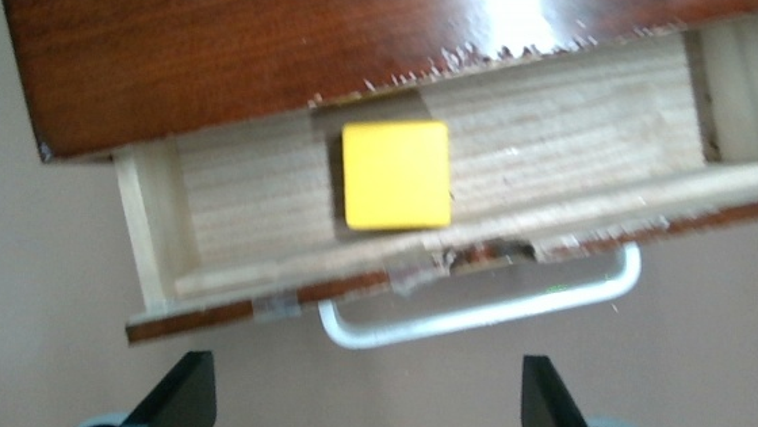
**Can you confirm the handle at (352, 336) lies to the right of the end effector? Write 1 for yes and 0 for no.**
0

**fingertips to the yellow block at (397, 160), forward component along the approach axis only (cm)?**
9.3 cm

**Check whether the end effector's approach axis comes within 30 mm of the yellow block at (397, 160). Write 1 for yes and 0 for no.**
0

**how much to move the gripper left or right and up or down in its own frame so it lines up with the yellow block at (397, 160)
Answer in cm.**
0.6 cm to the right and 5.7 cm up

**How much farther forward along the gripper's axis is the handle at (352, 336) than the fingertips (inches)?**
3.9 in

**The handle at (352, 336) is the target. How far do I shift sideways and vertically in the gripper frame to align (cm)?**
1.7 cm to the left and 3.3 cm down

